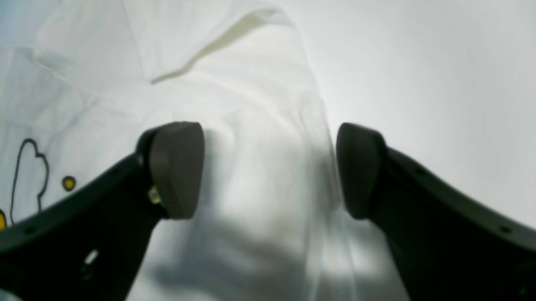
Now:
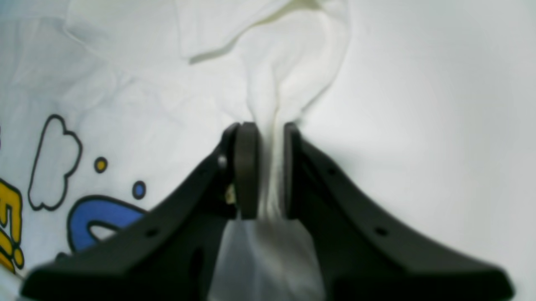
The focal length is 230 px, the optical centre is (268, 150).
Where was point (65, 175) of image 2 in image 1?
[38, 195]
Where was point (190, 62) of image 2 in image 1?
[152, 82]
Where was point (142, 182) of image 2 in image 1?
hidden
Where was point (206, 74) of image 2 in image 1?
[168, 96]
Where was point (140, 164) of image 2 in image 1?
hidden
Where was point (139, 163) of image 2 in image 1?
hidden
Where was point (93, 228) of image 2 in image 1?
hidden
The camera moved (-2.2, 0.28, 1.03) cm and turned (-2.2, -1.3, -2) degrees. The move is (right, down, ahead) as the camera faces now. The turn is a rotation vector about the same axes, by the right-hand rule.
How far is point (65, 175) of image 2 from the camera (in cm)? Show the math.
In image 1: (38, 195)
Lens distortion: small
Without the rotation = (38, 195) rotated by (2.2, 1.3, 2) degrees = (48, 177)
Shift in x = 48 − 65 = -17 px
Pixels from centre = 48 − 268 = -220 px
Depth = (focal length × move right − pixels from centre × move ahead) ÷ shift = (230 × (-2.2) − (-220) × 1.03) ÷ (-17) = (-506 − (-226.6)) ÷ (-17) = -279.4 ÷ (-17) = 16.4 cm
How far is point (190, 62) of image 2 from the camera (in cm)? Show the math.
In image 1: (152, 82)
Lens distortion: small
Without the rotation = (152, 82) rotated by (2.2, 1.3, 2) degrees = (160, 69)
Shift in x = 160 − 190 = -30 px
Pixels from centre = 160 − 268 = -108 px
Depth = (focal length × move right − pixels from centre × move ahead) ÷ shift = (230 × (-2.2) − (-108) × 1.03) ÷ (-30) = (-506 − (-111.24)) ÷ (-30) = -394.76 ÷ (-30) = 13.2 cm
